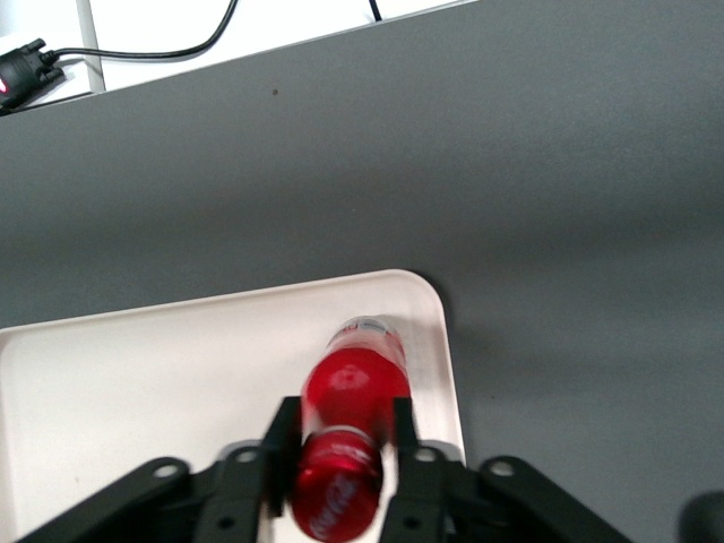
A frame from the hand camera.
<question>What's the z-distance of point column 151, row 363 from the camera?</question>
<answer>0.334 meters</answer>
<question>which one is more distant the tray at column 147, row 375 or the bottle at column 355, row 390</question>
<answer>The tray</answer>
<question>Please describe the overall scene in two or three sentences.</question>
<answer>A black gripper is positioned around a shiny red bottle-shaped object over a cream-coloured tray with rounded corners. The tray rests on a plain grey surface. A black cable with a connector is visible on a white area at the upper left.</answer>
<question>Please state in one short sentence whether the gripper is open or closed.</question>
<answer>The gripper is partly open, with its fingers on either side of a red object.</answer>
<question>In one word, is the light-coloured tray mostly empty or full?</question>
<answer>Empty</answer>
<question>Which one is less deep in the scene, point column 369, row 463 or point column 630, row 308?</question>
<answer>Point column 369, row 463</answer>
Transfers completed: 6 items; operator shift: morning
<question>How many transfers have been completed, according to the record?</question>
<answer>6 items</answer>
